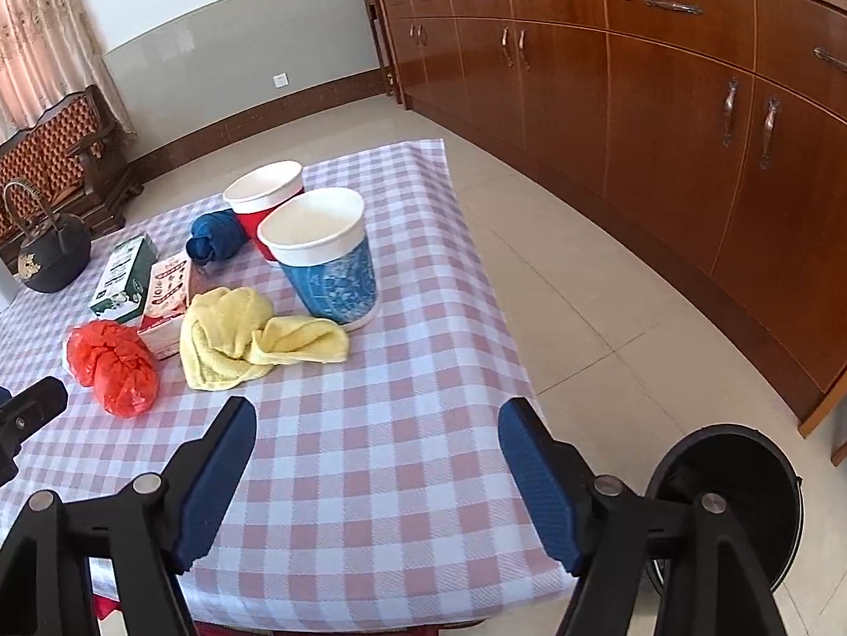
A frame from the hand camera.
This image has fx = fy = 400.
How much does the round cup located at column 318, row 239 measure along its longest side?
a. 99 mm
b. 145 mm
a. 99 mm

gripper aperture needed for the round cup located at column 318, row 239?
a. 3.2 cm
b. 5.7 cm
b. 5.7 cm

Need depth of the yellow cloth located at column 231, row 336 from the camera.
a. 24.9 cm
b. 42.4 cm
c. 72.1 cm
a. 24.9 cm

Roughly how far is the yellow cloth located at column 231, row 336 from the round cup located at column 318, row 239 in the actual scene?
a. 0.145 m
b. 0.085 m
b. 0.085 m

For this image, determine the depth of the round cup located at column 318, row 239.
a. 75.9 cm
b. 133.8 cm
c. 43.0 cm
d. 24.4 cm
d. 24.4 cm

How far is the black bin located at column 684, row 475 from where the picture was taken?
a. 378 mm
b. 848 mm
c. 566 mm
a. 378 mm

